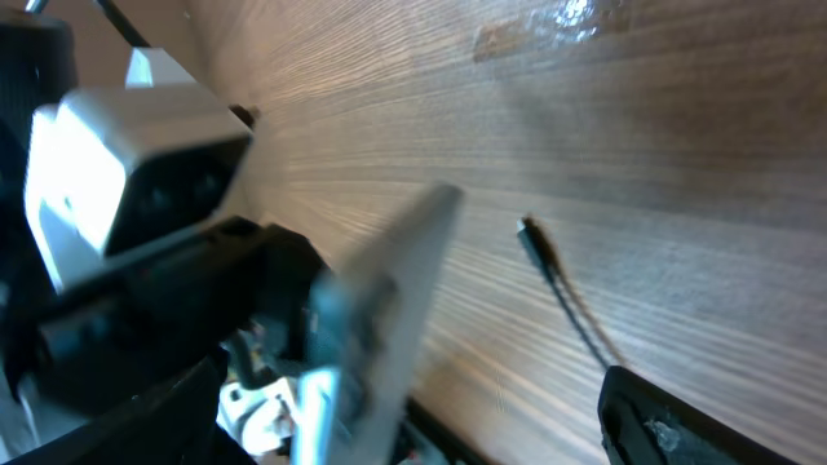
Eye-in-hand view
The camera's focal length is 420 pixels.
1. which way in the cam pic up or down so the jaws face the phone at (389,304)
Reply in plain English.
Go up to aim at the phone at (389,304).
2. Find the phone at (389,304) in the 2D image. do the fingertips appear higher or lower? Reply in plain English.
In the 2D image, the fingertips appear lower than the phone at (389,304).
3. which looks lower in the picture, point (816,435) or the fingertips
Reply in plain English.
Point (816,435) is lower in the picture.
